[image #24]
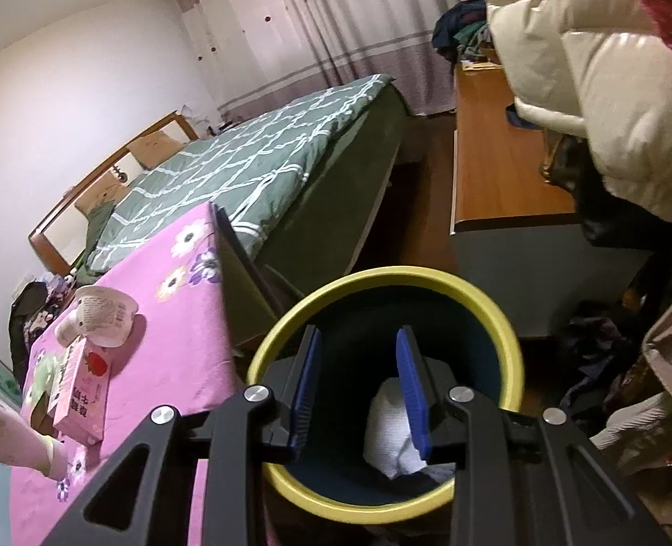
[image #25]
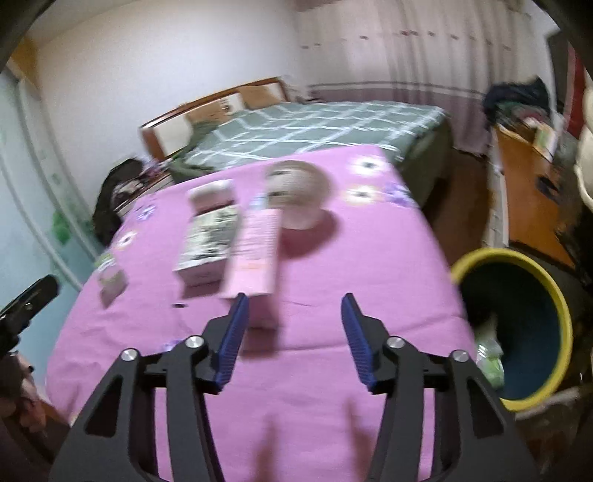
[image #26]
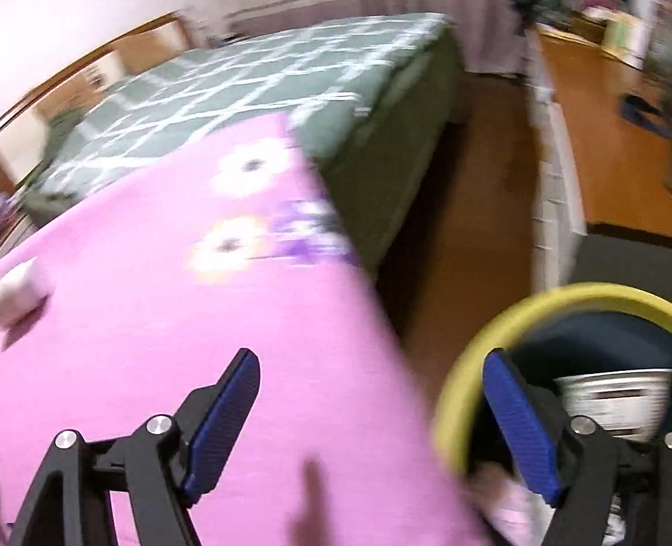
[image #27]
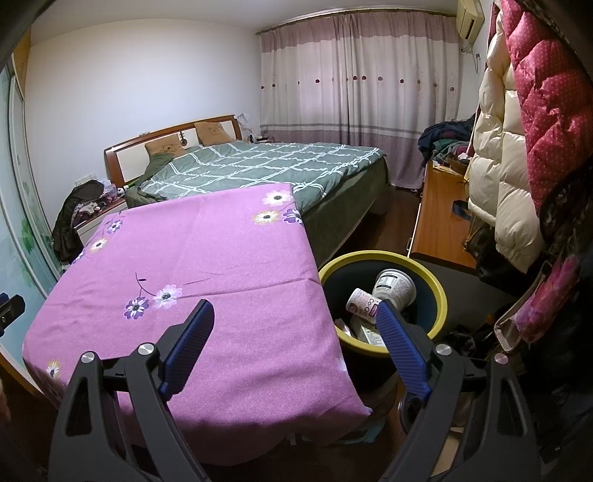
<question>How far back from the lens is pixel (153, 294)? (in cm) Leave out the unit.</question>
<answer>30.5</answer>
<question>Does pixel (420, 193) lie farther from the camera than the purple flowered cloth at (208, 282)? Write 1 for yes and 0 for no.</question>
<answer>1</answer>
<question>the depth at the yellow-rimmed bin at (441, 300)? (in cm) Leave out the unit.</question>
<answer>31.4</answer>
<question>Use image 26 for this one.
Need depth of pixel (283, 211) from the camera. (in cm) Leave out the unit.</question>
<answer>24.1</answer>
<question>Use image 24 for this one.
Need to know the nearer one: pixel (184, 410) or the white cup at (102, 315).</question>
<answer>pixel (184, 410)</answer>
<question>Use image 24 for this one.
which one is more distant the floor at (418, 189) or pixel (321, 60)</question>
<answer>pixel (321, 60)</answer>
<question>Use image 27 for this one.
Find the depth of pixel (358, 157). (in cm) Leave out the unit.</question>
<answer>171.3</answer>
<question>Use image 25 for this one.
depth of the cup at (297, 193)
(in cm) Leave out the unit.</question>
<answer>24.8</answer>
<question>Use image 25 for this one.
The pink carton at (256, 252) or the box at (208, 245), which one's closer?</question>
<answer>pink carton</answer>
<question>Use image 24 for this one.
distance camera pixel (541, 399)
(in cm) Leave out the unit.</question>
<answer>63.0</answer>
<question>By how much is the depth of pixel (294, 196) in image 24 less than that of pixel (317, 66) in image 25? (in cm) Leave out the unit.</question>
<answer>170.9</answer>
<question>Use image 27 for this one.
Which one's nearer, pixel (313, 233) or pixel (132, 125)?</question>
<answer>pixel (313, 233)</answer>
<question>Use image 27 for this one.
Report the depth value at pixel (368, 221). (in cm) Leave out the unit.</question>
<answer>211.7</answer>
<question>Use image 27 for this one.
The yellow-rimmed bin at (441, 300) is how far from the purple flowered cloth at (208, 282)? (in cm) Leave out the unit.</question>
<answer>37.9</answer>
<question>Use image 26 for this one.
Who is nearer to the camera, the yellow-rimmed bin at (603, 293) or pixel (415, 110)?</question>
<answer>yellow-rimmed bin at (603, 293)</answer>
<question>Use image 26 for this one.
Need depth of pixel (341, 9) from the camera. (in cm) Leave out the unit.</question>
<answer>225.8</answer>
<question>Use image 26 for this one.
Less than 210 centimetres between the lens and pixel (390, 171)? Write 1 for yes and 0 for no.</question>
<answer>1</answer>
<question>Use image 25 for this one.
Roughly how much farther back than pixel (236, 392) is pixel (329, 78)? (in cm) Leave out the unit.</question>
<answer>248.5</answer>
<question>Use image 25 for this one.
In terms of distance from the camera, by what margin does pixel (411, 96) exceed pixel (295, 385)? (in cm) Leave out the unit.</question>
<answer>193.5</answer>
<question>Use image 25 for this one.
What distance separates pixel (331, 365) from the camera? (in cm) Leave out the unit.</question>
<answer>15.9</answer>
